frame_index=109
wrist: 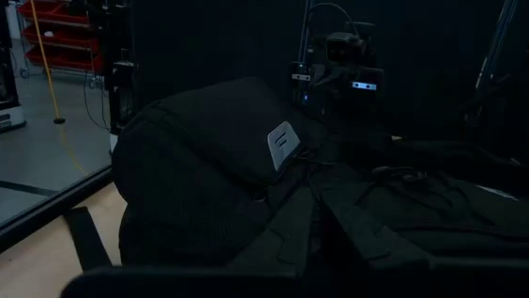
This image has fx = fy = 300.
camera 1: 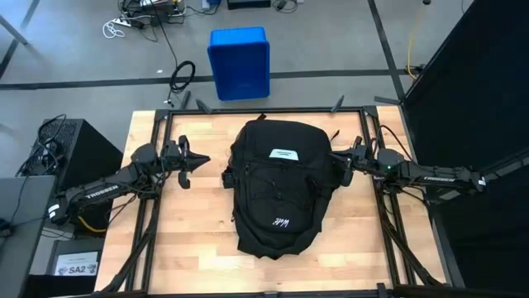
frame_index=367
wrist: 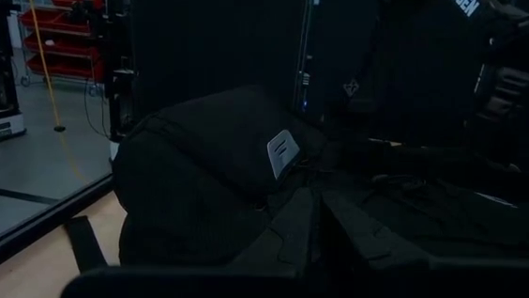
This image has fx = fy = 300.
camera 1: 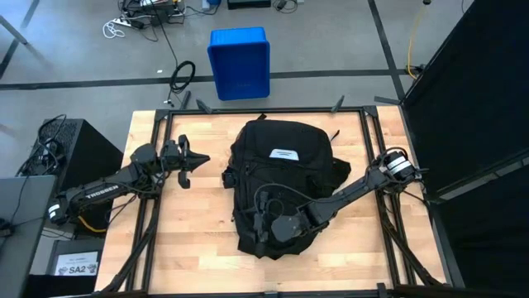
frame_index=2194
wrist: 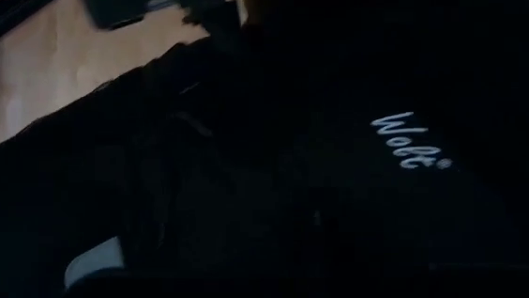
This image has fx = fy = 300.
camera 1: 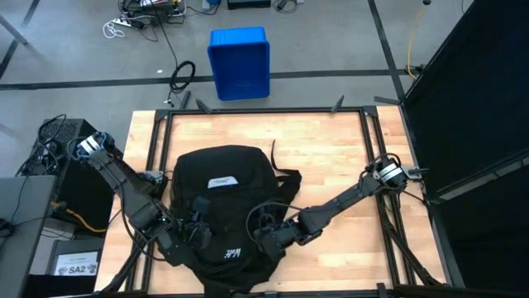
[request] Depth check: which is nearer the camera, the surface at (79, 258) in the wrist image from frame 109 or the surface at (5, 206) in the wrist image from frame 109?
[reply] The nearer one is the surface at (79, 258) in the wrist image from frame 109.
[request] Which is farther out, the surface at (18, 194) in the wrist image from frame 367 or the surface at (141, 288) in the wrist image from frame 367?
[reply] The surface at (18, 194) in the wrist image from frame 367, by depth.
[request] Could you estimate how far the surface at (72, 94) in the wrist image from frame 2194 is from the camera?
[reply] Close to 0.51 metres.
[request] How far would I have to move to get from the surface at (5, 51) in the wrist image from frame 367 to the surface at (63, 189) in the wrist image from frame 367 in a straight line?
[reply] It's about 1.62 metres.
